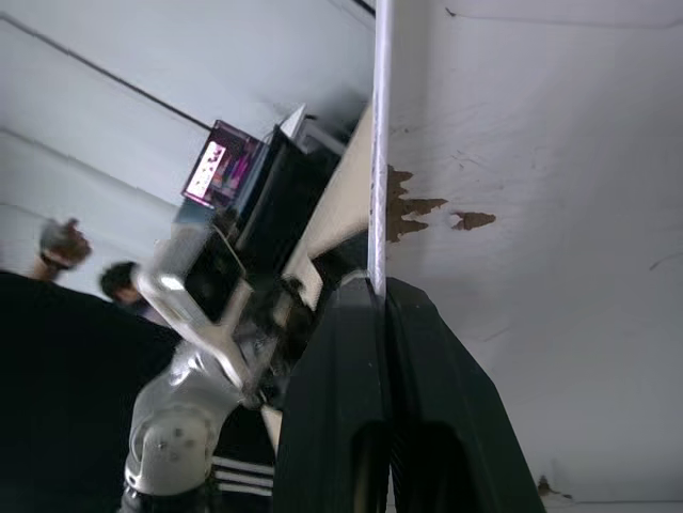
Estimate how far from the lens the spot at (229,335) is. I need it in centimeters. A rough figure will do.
Maybe 22 cm.
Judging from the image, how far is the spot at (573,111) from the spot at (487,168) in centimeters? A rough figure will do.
Roughly 3 cm.
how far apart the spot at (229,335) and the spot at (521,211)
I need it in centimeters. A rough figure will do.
Somewhere around 16 cm.
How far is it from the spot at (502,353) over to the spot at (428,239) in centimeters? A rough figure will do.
approx 4 cm
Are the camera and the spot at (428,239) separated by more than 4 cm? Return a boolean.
True
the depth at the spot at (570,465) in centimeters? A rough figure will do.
About 12 cm.
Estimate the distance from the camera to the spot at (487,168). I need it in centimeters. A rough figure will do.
11 cm from the camera.
